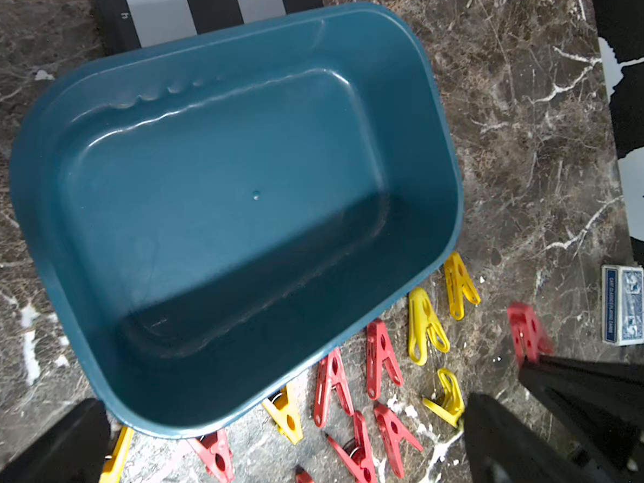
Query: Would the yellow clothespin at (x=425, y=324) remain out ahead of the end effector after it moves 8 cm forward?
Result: yes
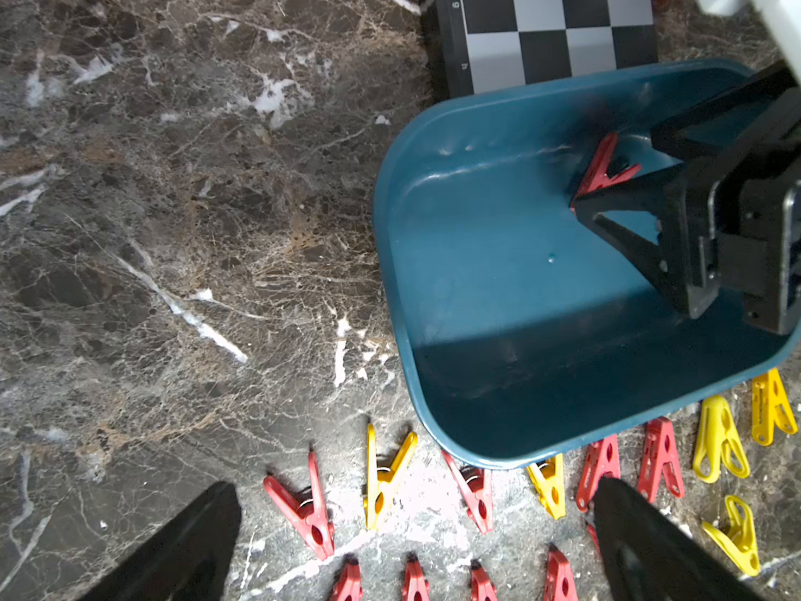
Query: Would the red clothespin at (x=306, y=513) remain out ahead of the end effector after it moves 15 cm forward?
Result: no
